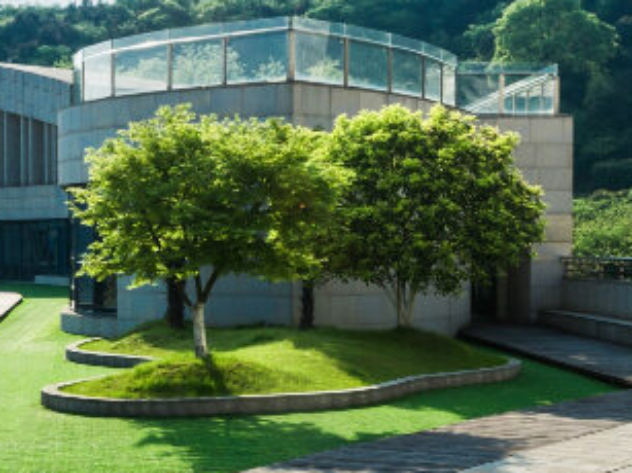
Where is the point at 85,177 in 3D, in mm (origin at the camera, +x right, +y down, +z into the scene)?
(-5120, -1276, 30149)

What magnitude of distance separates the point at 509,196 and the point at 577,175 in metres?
56.6

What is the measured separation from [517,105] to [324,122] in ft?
29.1

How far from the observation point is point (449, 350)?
75.1 feet

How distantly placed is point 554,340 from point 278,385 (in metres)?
10.9

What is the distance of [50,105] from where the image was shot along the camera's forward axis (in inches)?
2353

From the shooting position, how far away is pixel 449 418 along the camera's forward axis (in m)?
17.2

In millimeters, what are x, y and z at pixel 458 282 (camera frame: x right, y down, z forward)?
(2547, 832, 23616)

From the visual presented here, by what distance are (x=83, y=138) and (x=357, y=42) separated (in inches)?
261

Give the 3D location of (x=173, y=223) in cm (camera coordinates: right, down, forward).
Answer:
(-191, -17, 1812)

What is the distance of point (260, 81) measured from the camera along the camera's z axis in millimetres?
26241

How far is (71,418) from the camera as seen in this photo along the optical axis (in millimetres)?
16982

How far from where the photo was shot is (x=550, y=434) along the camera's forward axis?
50.1 feet

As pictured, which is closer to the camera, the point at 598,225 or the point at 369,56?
the point at 369,56

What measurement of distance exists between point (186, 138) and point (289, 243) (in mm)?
2167

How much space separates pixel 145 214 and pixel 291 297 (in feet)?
24.7

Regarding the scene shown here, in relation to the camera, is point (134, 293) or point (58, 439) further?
point (134, 293)

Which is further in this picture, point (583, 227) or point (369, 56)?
point (583, 227)

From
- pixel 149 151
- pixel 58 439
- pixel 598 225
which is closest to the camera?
pixel 58 439

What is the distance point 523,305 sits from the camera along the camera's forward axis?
3181 centimetres

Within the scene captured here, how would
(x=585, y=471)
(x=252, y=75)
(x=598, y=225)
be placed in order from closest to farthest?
(x=585, y=471), (x=252, y=75), (x=598, y=225)

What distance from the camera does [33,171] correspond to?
61567 mm

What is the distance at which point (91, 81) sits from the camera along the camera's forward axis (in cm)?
3063
